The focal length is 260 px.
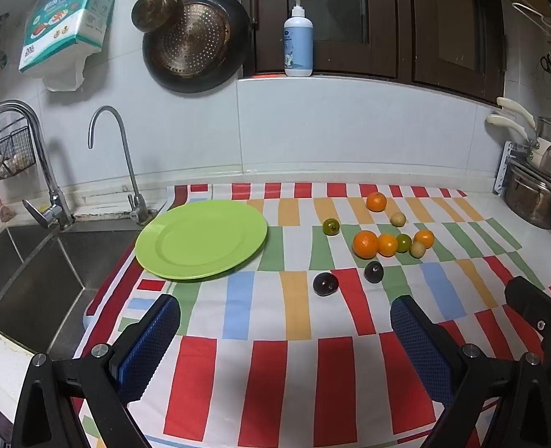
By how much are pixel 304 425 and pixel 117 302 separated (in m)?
0.279

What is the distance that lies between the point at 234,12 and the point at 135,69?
24.7 cm

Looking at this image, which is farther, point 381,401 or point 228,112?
point 228,112

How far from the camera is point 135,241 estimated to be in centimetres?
41.9

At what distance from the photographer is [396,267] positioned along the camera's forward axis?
0.337 m

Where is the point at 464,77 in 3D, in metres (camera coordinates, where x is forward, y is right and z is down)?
(0.466, 0.512, -0.402)

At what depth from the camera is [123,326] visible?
0.259m

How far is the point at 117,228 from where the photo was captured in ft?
1.621

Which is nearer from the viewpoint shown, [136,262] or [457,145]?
[136,262]

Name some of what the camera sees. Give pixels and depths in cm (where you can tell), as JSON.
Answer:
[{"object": "sink", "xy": [18, 274]}, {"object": "dark plum", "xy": [325, 284], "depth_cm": 29.6}]

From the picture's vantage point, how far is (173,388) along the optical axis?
0.199 m

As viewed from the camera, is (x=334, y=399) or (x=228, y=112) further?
(x=228, y=112)

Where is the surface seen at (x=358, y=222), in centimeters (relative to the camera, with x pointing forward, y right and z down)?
(44.4, 15.1, -0.2)

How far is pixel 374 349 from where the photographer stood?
0.230 m

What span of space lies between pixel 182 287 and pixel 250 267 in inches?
3.89

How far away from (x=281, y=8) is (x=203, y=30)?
0.198 meters

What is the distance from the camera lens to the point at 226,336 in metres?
0.256

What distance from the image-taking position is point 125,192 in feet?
1.852
